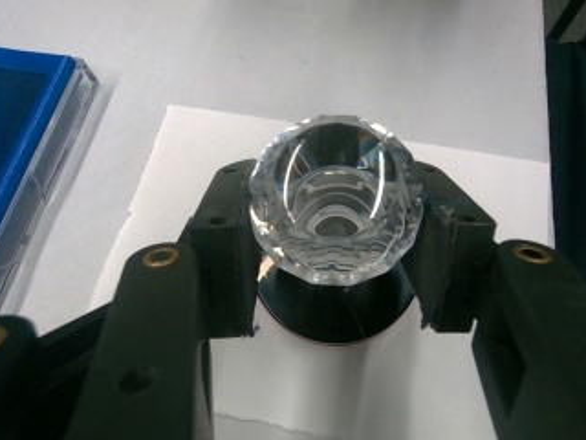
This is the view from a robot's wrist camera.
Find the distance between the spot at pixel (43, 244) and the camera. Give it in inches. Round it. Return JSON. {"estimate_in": 6}
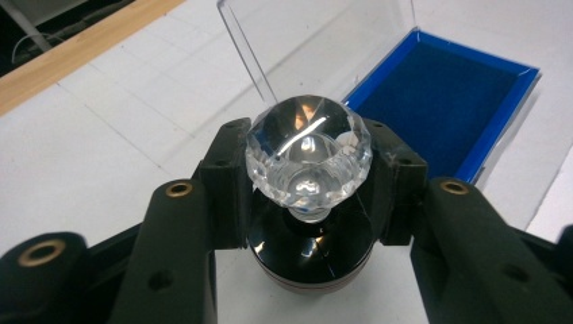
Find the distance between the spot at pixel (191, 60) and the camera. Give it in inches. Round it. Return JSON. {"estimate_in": 10}
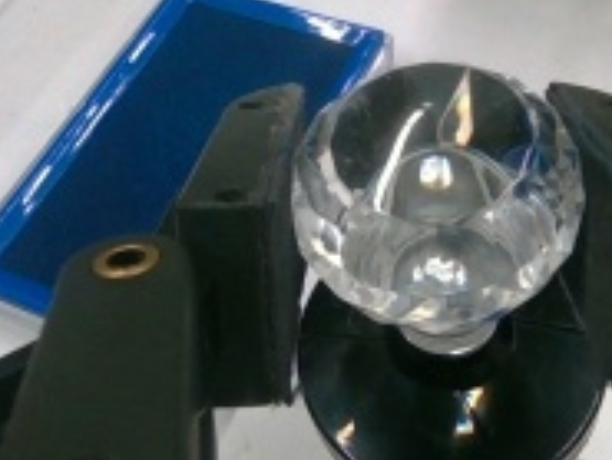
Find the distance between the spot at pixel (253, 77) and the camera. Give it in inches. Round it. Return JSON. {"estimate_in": 10}
